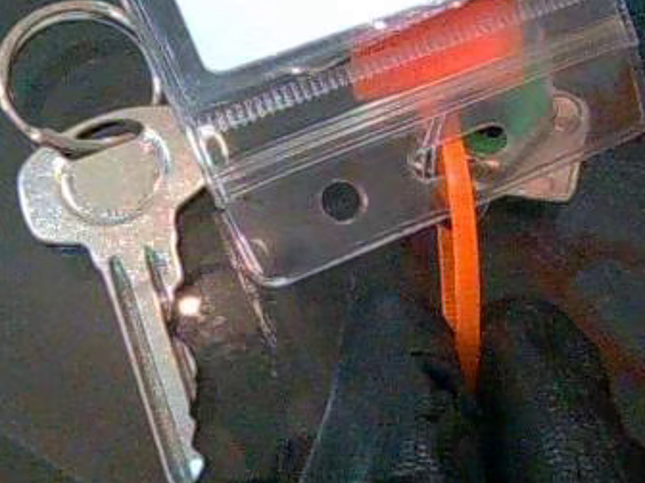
**Estimate the distance between the camera and the point at column 35, row 290.**
115 millimetres

**Measure the straight-line distance from the point at column 551, row 357 to the point at column 505, row 388.**
6 millimetres

**What's the distance between the point at column 256, row 0 and the point at column 582, row 209?**
56 millimetres

